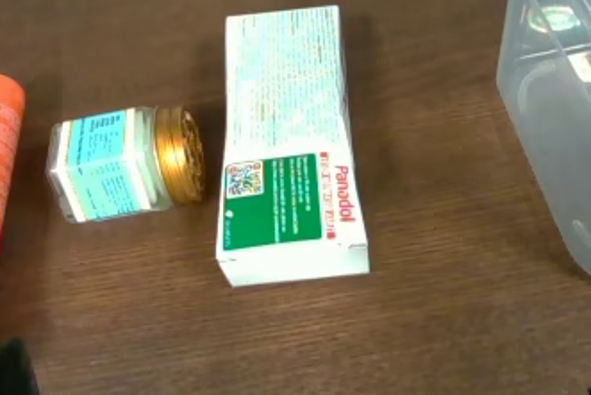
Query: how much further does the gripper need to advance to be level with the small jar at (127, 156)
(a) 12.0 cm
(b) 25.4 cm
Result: (a) 12.0 cm
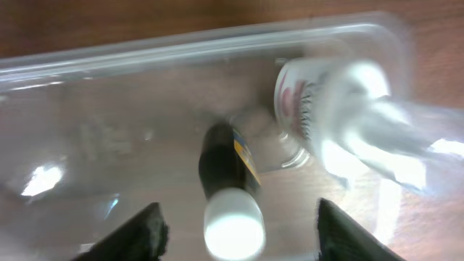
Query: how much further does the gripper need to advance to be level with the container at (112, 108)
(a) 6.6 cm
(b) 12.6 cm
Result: (b) 12.6 cm
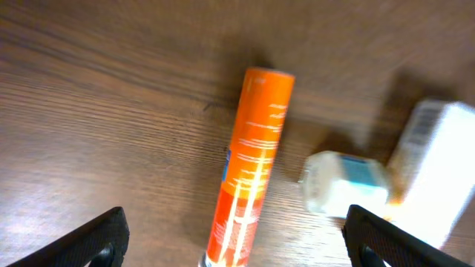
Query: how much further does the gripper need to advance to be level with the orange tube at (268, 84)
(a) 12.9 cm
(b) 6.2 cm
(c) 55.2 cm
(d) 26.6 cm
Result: (b) 6.2 cm
